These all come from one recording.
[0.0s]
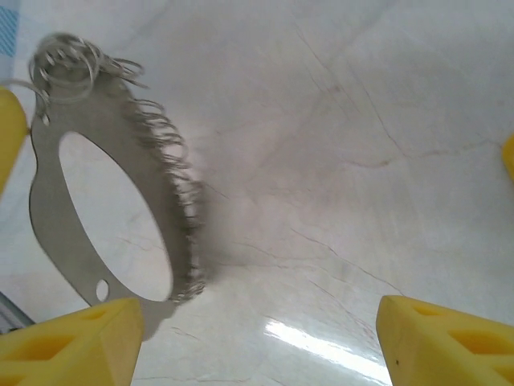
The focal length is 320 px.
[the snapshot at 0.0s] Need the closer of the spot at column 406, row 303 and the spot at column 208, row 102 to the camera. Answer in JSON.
{"value": "spot at column 406, row 303"}

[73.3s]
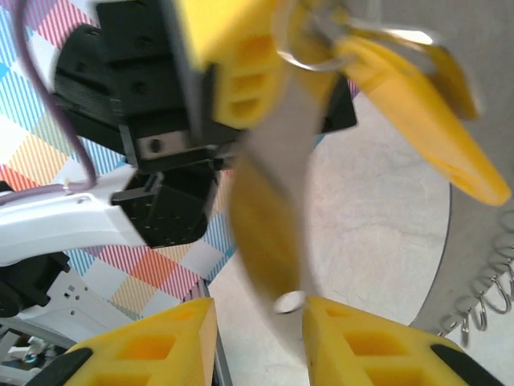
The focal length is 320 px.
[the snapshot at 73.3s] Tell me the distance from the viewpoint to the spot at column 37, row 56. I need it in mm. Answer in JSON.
{"value_mm": 619}

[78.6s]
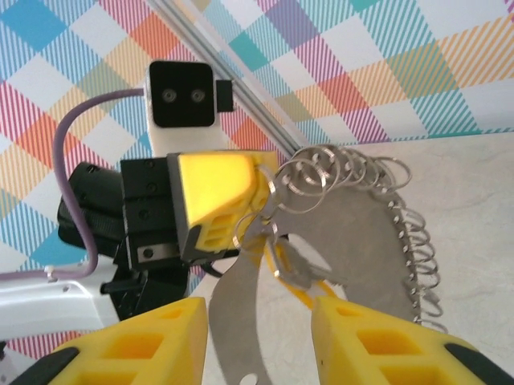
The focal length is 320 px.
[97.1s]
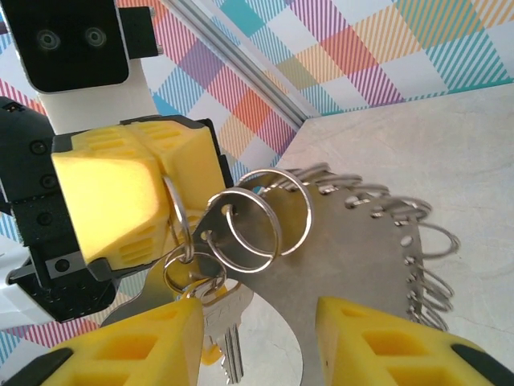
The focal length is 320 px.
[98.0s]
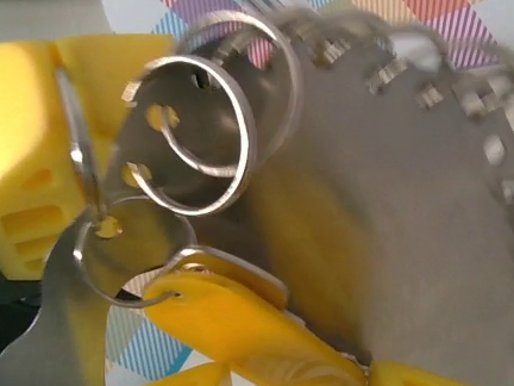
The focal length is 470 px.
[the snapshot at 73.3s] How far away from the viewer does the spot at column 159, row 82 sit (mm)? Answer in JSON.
{"value_mm": 126}

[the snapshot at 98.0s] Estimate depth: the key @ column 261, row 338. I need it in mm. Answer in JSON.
{"value_mm": 83}

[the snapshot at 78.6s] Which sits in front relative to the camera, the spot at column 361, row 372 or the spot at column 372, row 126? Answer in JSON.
{"value": "spot at column 361, row 372"}

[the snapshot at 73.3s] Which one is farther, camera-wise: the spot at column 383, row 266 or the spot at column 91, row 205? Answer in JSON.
{"value": "spot at column 383, row 266"}

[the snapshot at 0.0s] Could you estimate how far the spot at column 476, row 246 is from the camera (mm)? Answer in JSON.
{"value_mm": 142}

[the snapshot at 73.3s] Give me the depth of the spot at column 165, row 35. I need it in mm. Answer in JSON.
{"value_mm": 122}

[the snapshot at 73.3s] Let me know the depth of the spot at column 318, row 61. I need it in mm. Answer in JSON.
{"value_mm": 80}

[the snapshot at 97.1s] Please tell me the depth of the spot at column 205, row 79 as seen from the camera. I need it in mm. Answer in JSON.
{"value_mm": 788}

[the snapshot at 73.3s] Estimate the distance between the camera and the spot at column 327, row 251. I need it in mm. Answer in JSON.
{"value_mm": 516}

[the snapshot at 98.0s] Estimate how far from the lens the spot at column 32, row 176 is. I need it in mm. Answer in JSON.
{"value_mm": 72}

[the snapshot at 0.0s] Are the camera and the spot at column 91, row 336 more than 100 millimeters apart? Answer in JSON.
{"value": false}

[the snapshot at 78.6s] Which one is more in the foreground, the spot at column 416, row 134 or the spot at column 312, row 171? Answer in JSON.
{"value": "spot at column 312, row 171"}

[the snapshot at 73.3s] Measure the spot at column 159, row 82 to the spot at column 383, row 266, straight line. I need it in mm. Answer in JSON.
{"value_mm": 383}

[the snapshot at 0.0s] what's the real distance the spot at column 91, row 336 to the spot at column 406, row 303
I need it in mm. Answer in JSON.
{"value_mm": 77}

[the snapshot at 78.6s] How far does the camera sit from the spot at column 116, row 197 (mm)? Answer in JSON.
{"value_mm": 246}

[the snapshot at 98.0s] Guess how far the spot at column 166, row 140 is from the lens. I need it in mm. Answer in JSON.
{"value_mm": 77}

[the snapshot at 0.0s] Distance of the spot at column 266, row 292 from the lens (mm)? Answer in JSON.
{"value_mm": 208}

